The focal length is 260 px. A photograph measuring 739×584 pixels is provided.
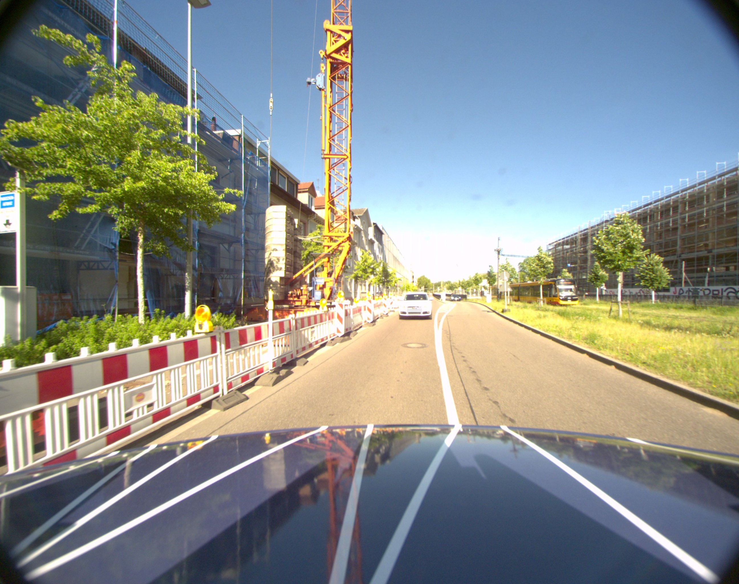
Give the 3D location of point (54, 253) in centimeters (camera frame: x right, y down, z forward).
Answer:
(-751, -99, 616)

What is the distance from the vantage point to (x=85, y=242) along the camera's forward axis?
6695 mm

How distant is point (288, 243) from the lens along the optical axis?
10858 mm

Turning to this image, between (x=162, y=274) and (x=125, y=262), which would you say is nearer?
(x=125, y=262)

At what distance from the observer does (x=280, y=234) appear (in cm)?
1072

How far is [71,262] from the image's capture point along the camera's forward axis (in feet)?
21.3

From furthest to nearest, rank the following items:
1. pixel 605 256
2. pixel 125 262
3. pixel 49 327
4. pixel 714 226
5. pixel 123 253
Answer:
1. pixel 714 226
2. pixel 605 256
3. pixel 123 253
4. pixel 125 262
5. pixel 49 327

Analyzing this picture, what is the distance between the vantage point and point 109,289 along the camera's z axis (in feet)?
28.3

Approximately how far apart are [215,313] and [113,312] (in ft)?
12.2

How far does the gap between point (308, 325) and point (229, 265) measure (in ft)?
31.4

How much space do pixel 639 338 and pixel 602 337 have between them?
0.85m

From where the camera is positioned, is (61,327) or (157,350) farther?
(61,327)

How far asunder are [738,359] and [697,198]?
63280 mm

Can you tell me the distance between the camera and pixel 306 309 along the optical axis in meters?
11.5

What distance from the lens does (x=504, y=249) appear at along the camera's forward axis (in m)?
37.5

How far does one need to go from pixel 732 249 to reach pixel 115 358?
70585 millimetres

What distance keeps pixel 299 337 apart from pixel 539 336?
8.30 metres

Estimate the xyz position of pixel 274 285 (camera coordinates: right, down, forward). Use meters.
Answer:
(-3.98, -0.38, 10.73)

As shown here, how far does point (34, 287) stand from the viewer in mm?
6776

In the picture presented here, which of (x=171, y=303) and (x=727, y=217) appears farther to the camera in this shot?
(x=727, y=217)

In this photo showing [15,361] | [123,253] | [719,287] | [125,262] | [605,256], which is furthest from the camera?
[719,287]

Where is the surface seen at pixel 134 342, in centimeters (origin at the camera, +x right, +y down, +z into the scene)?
(-482, 96, 529)

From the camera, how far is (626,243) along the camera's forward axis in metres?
13.5
